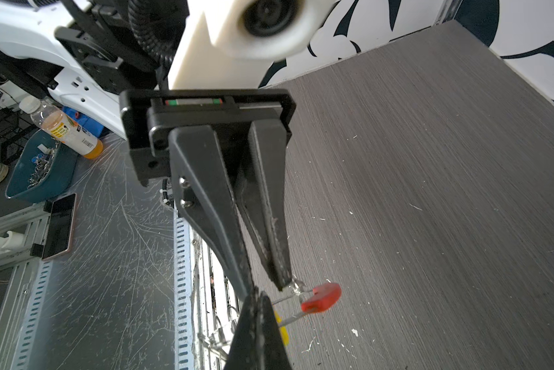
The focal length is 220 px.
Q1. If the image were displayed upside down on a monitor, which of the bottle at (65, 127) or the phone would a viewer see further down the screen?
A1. The bottle

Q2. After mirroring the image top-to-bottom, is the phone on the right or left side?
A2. Left

